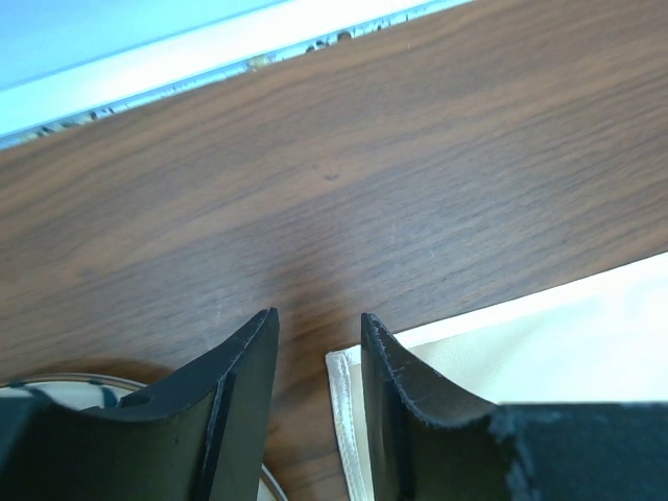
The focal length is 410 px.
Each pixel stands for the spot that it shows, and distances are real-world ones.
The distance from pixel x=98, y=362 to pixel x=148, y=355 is 0.9 in.
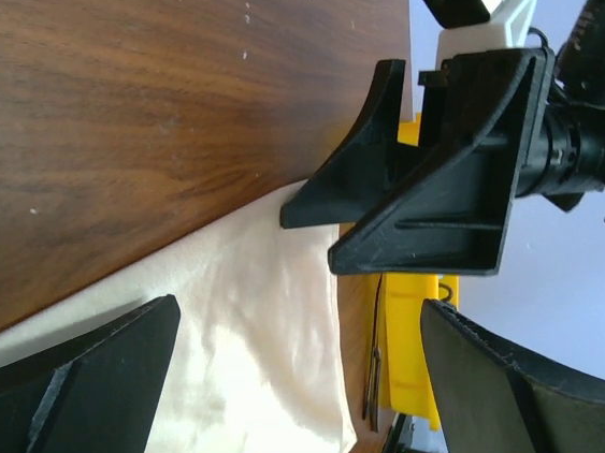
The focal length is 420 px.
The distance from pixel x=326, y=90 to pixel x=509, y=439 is 11.0 in.
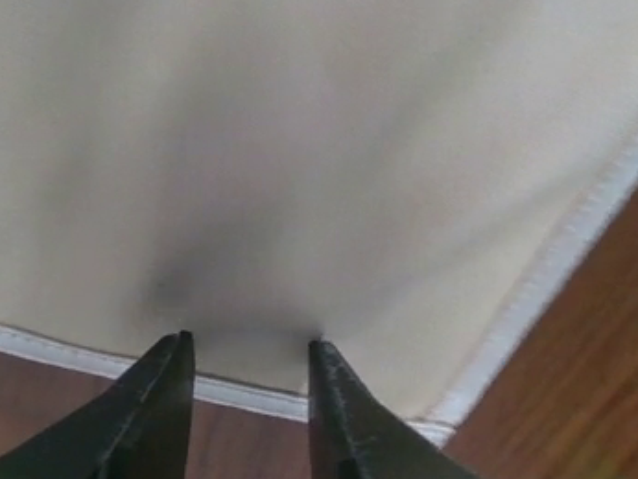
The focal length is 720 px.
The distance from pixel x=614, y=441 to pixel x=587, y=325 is 1.6 in.
